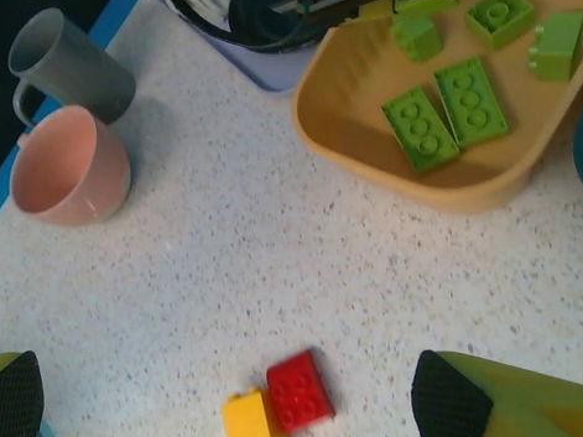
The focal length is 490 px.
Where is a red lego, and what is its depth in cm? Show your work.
Position in the image: (300, 389)
Edges: (284, 359), (308, 424)
Apparent size = √((308 − 284)² + (424 − 359)²) = 69 px
Physical size ≈ 4.4 cm
Distance = focal length × physical size ÷ apparent size = 490 × 4.4 ÷ 69 = 31.2 cm
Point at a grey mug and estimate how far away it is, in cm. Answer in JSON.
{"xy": [64, 76], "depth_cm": 48.6}
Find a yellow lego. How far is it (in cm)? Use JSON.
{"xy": [245, 430], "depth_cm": 31.1}
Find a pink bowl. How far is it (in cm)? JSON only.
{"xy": [71, 166], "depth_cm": 50.7}
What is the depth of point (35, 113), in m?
0.523
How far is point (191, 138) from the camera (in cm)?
48.2
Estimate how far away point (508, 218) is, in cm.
30.7
